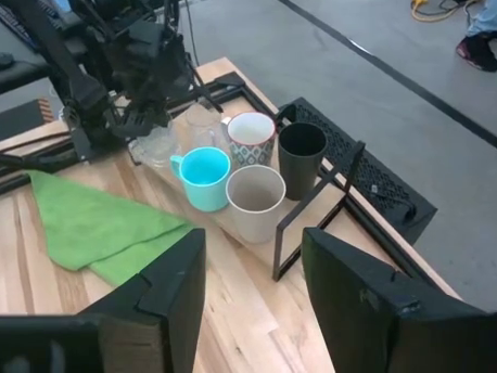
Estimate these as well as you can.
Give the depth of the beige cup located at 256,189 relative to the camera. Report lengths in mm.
approximately 558 millimetres
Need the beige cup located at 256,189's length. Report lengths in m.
approximately 0.128 metres
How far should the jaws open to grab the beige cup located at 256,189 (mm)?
approximately 77 millimetres
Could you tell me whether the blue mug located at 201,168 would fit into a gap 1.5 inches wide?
no
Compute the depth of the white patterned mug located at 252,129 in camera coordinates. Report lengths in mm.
approximately 620 millimetres
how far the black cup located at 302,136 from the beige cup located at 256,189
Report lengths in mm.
approximately 122 millimetres
